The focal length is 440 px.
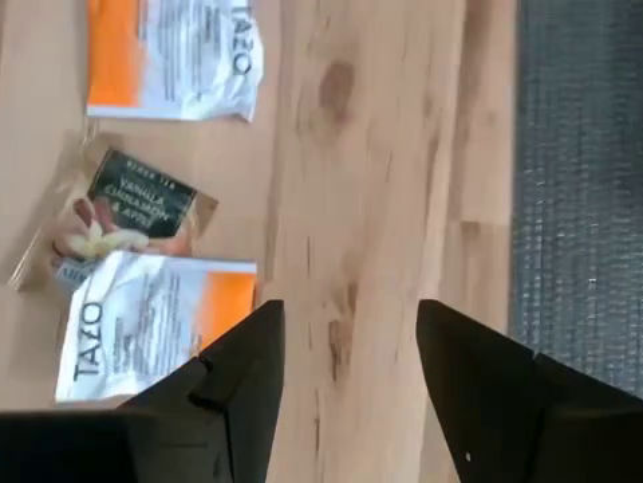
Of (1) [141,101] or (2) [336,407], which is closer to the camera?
(1) [141,101]

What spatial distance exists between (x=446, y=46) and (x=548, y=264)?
132 mm

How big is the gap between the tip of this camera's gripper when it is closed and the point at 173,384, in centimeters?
5.5

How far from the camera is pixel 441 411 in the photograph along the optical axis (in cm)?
9.2

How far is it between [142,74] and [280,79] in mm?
64

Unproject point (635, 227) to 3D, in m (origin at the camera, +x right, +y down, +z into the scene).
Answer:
(0.184, -0.008, 0.255)

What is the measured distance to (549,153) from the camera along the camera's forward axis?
24.3cm

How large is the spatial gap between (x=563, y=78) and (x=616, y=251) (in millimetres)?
104

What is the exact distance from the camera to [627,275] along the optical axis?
0.25 m

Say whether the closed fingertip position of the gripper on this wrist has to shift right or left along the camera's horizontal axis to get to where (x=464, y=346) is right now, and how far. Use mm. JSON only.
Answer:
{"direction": "right", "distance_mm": 17}

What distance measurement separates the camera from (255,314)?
0.316 ft

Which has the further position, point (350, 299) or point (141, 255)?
point (350, 299)

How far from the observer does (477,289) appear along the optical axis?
0.23 metres

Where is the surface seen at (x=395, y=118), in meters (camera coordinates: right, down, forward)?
(0.038, -0.063, 0.225)

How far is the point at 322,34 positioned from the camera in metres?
0.22

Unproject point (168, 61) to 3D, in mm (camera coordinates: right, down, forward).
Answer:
(-71, -83, 198)

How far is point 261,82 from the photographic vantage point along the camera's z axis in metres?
0.21

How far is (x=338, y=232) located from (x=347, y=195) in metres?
0.02

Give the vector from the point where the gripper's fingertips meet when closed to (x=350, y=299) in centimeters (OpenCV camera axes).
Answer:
(0.6, 1.1, 11.1)

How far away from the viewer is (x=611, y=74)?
25.1 centimetres

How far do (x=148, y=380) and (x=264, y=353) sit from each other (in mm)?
141

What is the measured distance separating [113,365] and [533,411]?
0.18 meters

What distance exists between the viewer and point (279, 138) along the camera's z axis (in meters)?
0.21

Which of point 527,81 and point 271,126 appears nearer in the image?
point 271,126

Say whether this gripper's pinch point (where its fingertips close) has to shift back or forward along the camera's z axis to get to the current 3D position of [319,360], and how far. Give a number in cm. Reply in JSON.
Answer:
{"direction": "forward", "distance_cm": 10.8}
